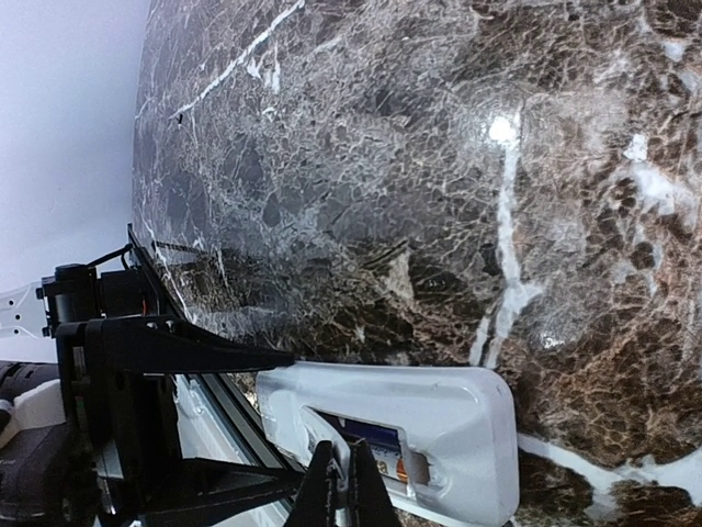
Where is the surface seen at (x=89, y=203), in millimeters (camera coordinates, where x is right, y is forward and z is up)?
(-435, 544, 105)

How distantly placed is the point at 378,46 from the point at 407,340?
0.326 ft

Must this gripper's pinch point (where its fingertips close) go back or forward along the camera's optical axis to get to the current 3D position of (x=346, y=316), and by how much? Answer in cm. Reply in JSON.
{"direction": "forward", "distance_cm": 4.8}

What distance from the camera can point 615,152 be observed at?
0.064m

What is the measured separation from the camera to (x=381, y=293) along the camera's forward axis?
12.6 cm

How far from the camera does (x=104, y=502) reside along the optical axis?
0.399ft

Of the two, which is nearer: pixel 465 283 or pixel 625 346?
pixel 625 346

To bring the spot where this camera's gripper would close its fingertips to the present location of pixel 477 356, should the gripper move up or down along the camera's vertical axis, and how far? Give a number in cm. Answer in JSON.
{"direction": "up", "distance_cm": 2.6}

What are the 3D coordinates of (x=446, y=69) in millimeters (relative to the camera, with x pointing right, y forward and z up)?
(30, 95, 56)

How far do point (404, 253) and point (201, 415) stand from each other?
0.295 metres

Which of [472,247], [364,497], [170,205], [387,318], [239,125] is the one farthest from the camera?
[170,205]

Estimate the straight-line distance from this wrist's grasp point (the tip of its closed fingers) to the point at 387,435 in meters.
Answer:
0.017

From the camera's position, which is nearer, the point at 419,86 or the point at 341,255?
the point at 419,86

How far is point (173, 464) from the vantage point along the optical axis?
166 mm

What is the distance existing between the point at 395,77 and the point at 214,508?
7.27 inches

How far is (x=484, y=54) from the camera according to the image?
85 mm

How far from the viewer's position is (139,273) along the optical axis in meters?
0.449

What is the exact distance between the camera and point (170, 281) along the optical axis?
365 mm

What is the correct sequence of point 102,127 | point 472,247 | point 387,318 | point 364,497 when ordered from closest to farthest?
point 364,497 < point 472,247 < point 387,318 < point 102,127

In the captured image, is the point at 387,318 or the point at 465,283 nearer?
the point at 465,283

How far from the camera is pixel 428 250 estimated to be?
4.29 inches

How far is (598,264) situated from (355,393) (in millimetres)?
81

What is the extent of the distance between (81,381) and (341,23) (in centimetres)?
17.8

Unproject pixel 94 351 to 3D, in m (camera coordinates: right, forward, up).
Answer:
(-0.099, 0.126, -0.035)

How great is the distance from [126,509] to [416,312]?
15.7 cm

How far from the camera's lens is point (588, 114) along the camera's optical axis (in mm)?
67

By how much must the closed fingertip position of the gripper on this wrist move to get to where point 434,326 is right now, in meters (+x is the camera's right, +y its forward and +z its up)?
(0.028, 0.016, 0.033)
